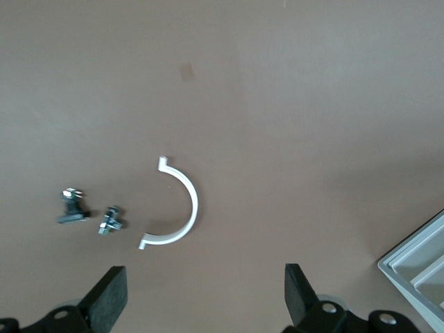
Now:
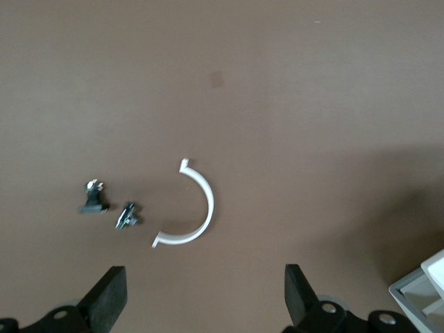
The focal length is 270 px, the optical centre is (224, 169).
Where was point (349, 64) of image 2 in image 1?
[320, 43]
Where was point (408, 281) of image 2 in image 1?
[396, 254]
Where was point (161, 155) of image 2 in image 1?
[138, 156]
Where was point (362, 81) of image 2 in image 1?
[335, 60]
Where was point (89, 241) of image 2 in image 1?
[74, 251]
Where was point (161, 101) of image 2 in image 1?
[131, 99]
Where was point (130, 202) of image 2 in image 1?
[111, 207]
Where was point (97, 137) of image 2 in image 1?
[68, 143]
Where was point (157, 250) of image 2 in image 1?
[145, 252]
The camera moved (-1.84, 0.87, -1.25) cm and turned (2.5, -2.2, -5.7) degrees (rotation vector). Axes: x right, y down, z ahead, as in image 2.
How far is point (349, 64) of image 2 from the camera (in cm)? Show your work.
Match in image 1: (320, 43)
Lens distortion: small
Without the rotation = (320, 43) rotated by (-2.5, 2.2, 5.7) degrees = (341, 66)
Parallax in x = 341 - 349 = -8 px, too small to triangulate
Depth by eye ≈ 50.5 cm
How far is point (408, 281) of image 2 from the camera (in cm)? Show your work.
Match in image 1: (396, 254)
Lens distortion: small
Without the rotation = (396, 254) rotated by (-2.5, 2.2, 5.7) degrees = (404, 288)
Parallax in y = 288 - 281 = 7 px, too small to triangulate
Depth by eye ≈ 55.1 cm
